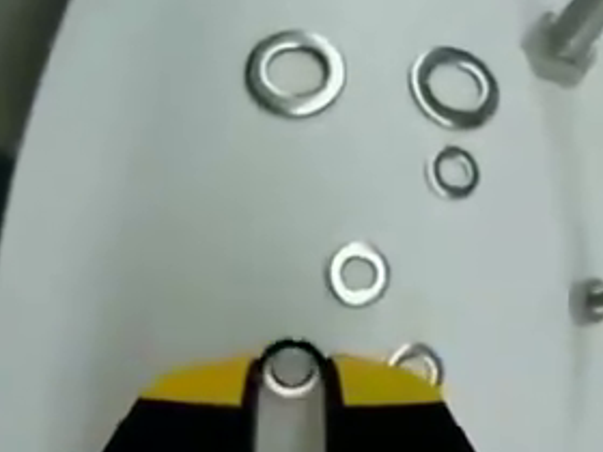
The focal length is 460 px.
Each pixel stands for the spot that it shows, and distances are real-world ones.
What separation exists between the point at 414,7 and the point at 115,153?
131 mm

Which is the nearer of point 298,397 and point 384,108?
point 298,397

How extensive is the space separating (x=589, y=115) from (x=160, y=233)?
172 mm

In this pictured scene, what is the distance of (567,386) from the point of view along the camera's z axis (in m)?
0.133

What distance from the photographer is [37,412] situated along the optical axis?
12.4 centimetres

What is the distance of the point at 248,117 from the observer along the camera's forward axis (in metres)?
0.153

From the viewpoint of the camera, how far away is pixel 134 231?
5.56 inches

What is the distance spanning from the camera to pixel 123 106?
0.152 metres

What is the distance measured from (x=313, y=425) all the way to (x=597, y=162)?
0.468 ft

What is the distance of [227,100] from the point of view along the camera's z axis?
15.4cm

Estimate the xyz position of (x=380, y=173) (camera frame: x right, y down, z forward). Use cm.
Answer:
(2.6, -1.7, 14.9)

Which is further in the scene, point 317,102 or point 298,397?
point 317,102

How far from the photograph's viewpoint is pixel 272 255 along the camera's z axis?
0.141 meters

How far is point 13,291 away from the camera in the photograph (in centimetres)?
13.4

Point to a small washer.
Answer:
(291,373)

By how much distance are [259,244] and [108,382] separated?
66 mm

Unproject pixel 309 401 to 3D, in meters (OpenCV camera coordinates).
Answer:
(0.003, 0.053, 0.130)
